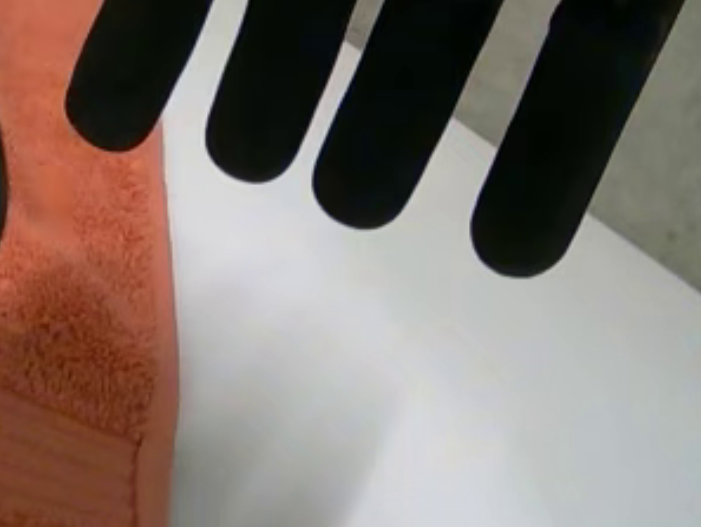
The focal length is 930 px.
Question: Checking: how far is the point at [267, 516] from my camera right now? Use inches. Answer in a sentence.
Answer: The distance from the camera to the point at [267, 516] is 8.5 in.

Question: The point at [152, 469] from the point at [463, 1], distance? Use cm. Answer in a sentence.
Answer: In the real scene, the point at [152, 469] and the point at [463, 1] are separated by 11.6 cm, point to point.

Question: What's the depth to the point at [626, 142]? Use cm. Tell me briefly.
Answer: The point at [626, 142] is at a depth of 60.9 cm.

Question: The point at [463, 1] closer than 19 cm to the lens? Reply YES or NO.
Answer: YES

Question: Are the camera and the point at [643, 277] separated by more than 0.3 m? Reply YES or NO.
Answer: YES

